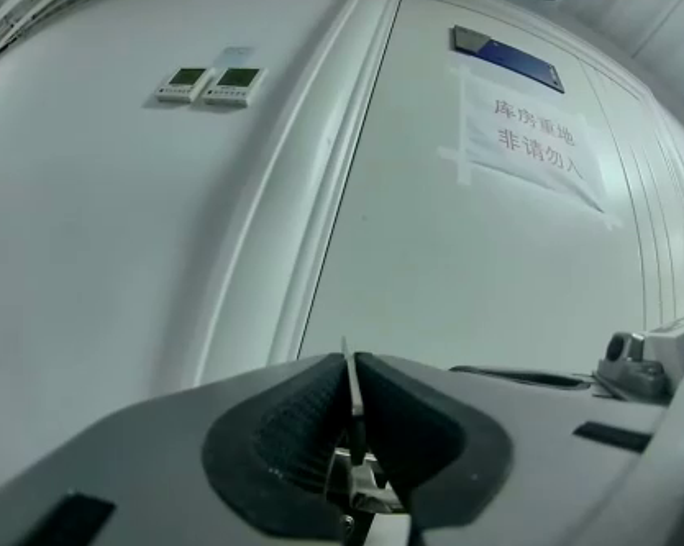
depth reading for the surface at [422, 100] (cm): 33
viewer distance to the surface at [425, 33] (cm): 36
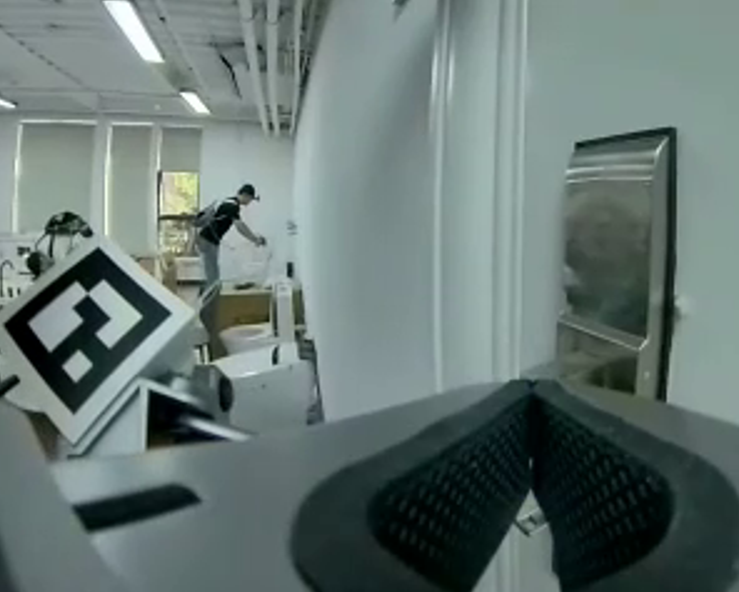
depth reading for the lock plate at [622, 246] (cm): 15
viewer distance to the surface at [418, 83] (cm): 44
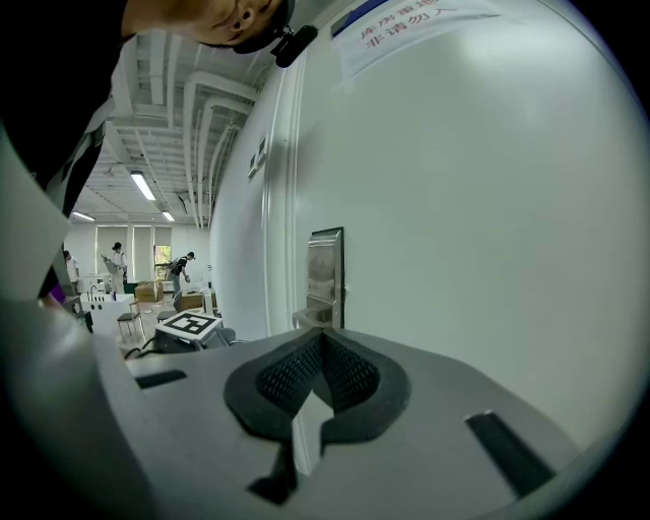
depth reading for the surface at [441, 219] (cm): 12
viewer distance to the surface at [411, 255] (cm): 14
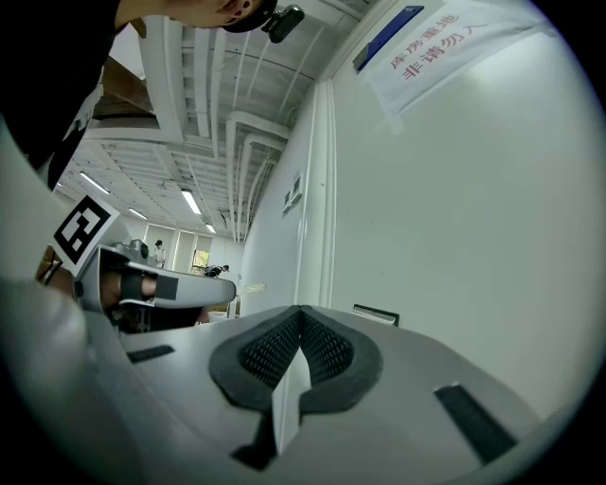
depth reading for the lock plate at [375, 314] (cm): 15
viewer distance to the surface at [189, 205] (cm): 238
